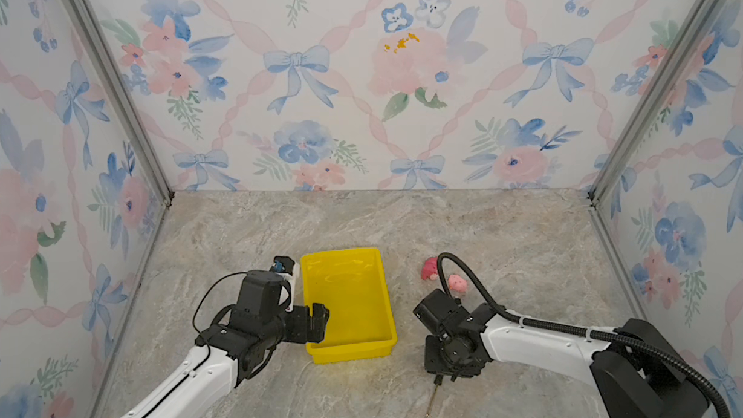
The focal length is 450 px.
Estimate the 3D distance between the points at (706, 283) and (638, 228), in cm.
23.1
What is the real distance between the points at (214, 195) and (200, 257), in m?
0.211
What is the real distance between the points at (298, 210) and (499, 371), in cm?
62.7
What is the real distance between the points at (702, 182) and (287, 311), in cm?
84.4
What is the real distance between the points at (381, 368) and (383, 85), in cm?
61.8
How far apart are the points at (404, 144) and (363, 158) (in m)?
0.113
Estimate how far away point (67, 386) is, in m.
0.835
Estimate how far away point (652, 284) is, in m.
1.048
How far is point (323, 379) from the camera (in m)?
0.908
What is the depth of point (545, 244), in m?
1.124
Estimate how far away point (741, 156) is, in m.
0.799
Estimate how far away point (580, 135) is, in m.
1.117
